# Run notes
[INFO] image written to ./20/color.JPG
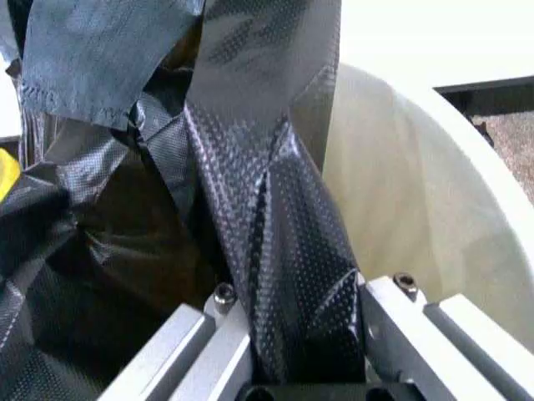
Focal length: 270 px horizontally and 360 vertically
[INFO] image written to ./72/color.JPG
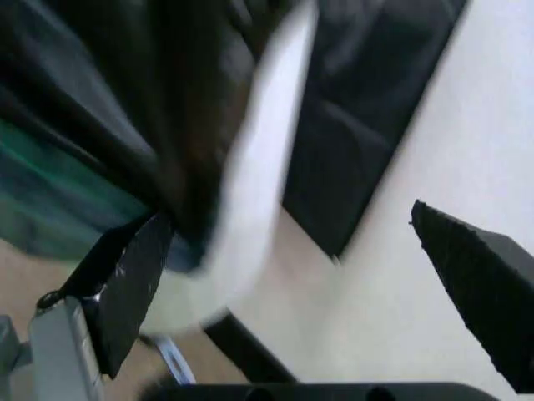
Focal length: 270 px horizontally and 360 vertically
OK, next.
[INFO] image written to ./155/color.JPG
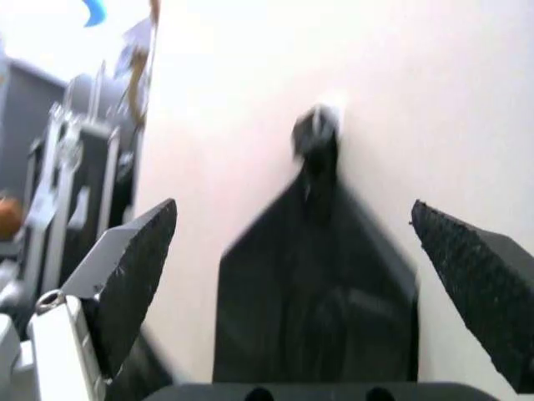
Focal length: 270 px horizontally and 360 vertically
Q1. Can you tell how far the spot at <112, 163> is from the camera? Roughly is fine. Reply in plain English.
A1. The z-distance from the camera to the spot at <112, 163> is 120 cm.

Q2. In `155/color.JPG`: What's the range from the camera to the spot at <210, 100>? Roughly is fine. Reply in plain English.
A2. The photo places the spot at <210, 100> at a depth of 62 cm.

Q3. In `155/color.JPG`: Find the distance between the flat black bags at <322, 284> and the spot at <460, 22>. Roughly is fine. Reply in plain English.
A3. Going straight from the flat black bags at <322, 284> to the spot at <460, 22> covers 29 cm.

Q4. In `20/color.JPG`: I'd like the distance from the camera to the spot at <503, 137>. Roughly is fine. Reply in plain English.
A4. The estimated depth of the spot at <503, 137> from the camera is 43 cm.

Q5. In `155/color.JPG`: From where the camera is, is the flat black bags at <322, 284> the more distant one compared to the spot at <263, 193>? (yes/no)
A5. No.

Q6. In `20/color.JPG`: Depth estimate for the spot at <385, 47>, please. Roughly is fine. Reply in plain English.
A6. The camera sees the spot at <385, 47> at a depth of 38 cm.

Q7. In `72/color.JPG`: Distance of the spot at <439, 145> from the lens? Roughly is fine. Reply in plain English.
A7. The photo places the spot at <439, 145> at a depth of 31 cm.

